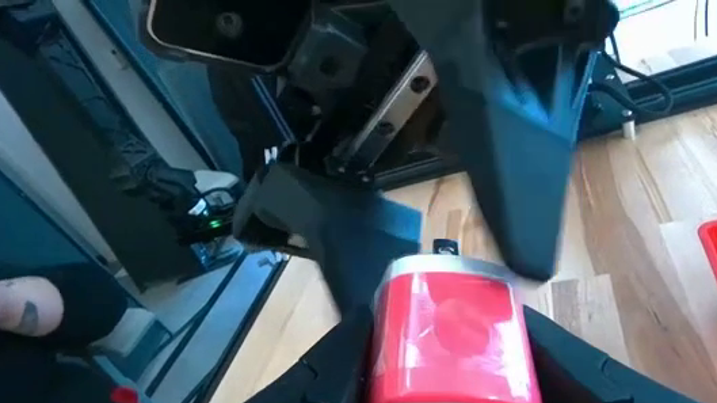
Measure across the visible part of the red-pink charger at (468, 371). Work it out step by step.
Actual size ≈ 2.7 cm
Endpoints: (372, 371), (533, 371)
Apparent size = 533 - 372 = 161 px
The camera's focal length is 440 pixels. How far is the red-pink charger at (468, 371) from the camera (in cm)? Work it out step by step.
Distance from the camera = focal length · actual size / apparent size = 440 · 2.7 / 161 = 7.4 cm
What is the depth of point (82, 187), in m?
2.470
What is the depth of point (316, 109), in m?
0.153
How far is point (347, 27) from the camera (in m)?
0.131
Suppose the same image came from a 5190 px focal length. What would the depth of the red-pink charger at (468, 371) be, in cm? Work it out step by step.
Distance from the camera = focal length · actual size / apparent size = 5190 · 2.7 / 161 = 87.0 cm
